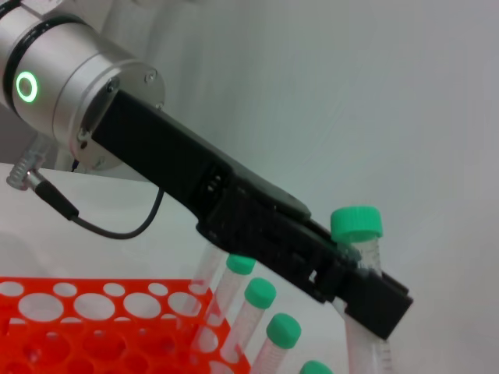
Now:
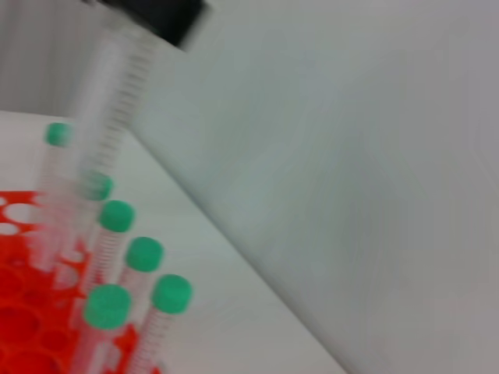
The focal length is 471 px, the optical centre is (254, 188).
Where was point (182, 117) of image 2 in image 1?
[307, 195]
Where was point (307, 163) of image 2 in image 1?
[447, 264]
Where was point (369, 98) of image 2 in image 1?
out of view
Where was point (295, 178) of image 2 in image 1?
[432, 278]
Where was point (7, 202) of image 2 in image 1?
[169, 292]
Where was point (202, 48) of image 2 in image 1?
[334, 133]
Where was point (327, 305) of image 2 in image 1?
out of view
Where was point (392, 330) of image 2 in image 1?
out of view
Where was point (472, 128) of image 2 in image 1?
out of view
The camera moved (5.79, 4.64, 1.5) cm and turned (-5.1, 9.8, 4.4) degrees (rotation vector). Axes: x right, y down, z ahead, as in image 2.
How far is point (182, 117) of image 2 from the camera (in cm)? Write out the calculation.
Match in image 1: (307, 195)
Lens distortion: small
With the camera's turn undone = (307, 195) rotated by (5.1, -9.8, -4.4) degrees = (225, 152)
Disparity in x = 225 - 182 = 43 px
Pixels from centre = 225 - 254 = -29 px
Depth = (focal length * move right - pixels from centre * move ahead) / disparity = (471 * 5.79 - (-29) * 1.5) / 43 = (2727.09 - (-43.5)) / 43 = 2770.59 / 43 = 64.4 cm
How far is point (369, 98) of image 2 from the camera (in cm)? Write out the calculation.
Match in image 1: out of view, so can't triangulate
Depth: about 44.0 cm
